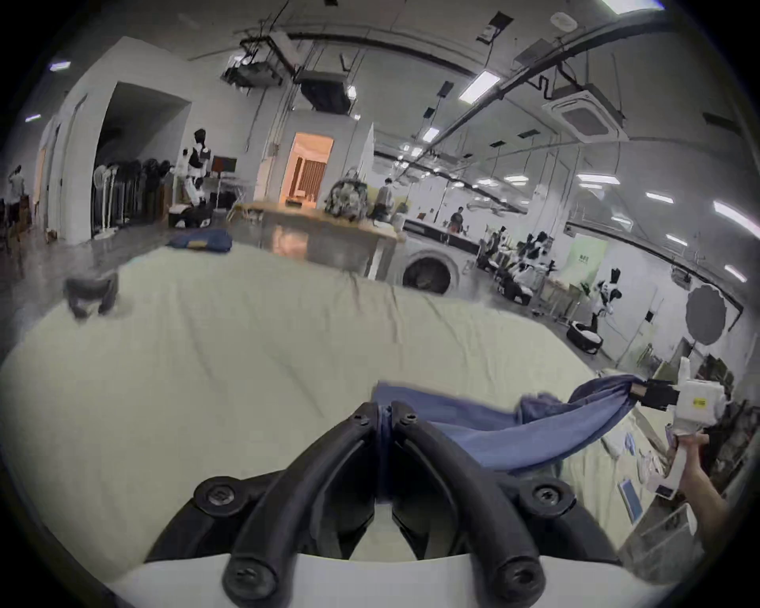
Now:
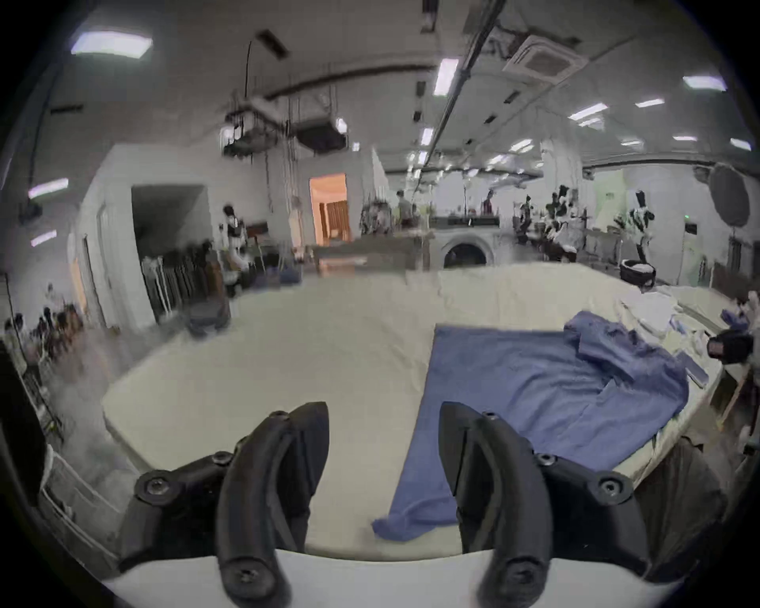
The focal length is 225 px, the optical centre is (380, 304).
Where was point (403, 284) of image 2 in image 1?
[352, 295]
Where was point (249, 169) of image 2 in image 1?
[242, 101]
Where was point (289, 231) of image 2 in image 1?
[256, 176]
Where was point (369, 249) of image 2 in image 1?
[324, 230]
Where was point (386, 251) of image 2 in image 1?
[343, 237]
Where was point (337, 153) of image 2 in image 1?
[335, 116]
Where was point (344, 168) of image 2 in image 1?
[336, 134]
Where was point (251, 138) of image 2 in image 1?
[257, 70]
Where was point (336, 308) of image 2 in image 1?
[251, 320]
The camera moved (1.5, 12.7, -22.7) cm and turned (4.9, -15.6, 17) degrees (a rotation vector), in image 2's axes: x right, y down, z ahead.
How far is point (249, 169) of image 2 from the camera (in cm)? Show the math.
Same point in image 1: (242, 101)
Lens distortion: too large to triangulate
Depth ≈ 474.6 cm
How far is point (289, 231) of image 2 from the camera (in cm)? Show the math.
Same point in image 1: (256, 176)
Lens distortion: too large to triangulate
Depth ≈ 570.7 cm
